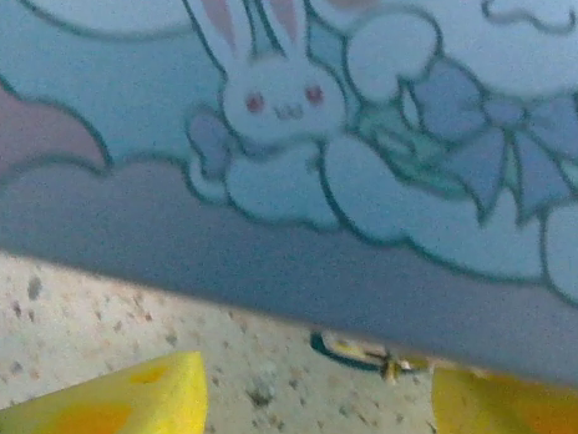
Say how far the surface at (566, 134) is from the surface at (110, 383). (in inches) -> 2.9 in
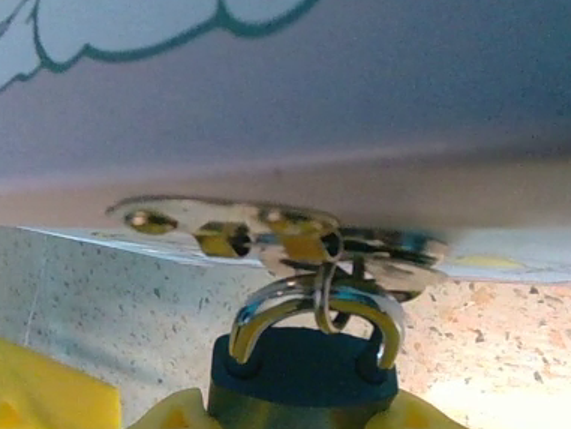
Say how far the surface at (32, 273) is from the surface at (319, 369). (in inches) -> 10.1 in
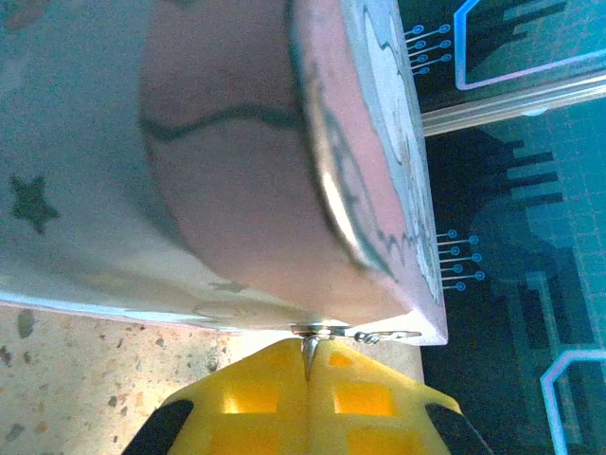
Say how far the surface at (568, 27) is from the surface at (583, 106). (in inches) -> 8.3 in
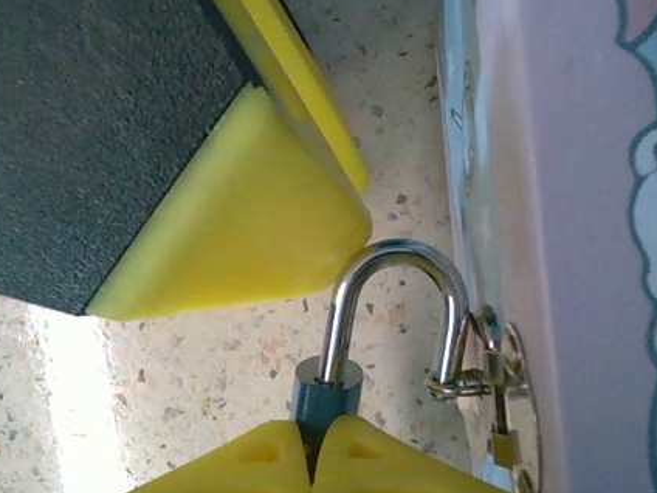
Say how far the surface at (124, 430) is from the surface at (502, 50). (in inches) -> 4.9 in
